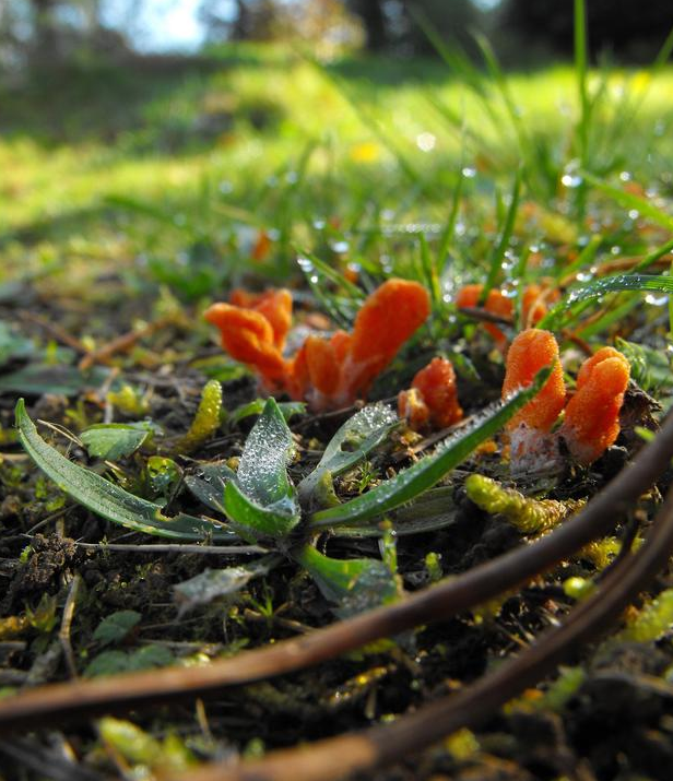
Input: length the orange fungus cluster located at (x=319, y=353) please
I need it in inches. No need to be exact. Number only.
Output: 1
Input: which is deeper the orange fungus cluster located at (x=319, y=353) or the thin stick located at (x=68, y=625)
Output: orange fungus cluster
